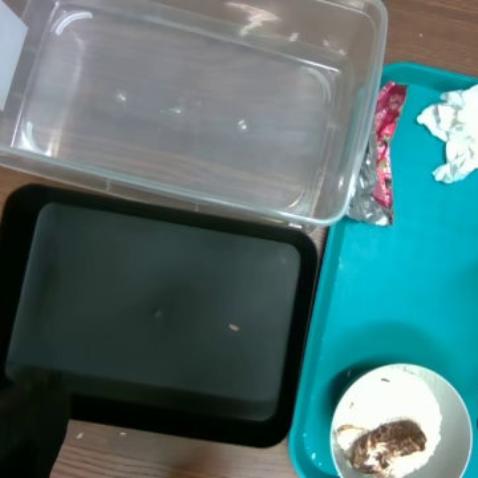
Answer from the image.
Should the hand be moved left or right to match up with the black tray at pixel (149, 298)?
left
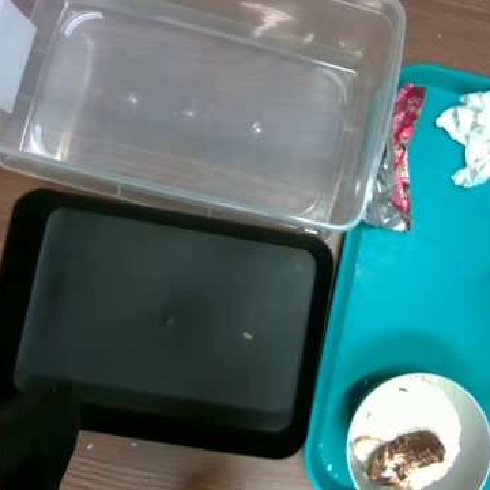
Should the hand be moved left or right to match up with the white bowl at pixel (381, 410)?
right
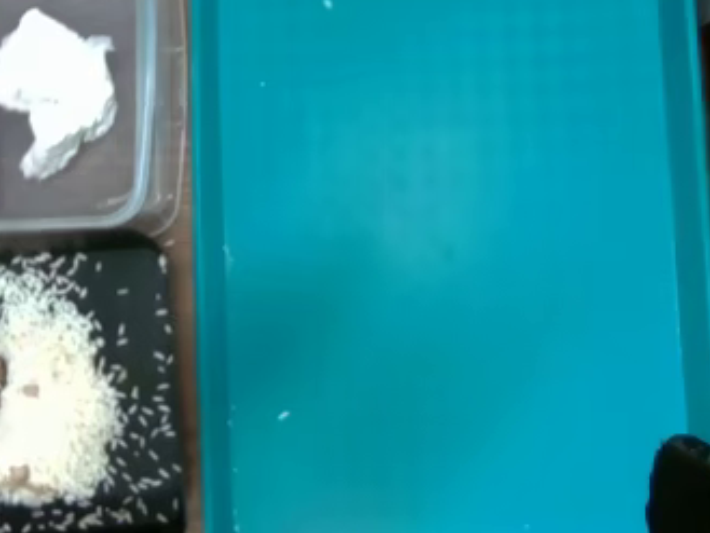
Should the hand be moved left or right to match up with the teal tray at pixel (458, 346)?
right
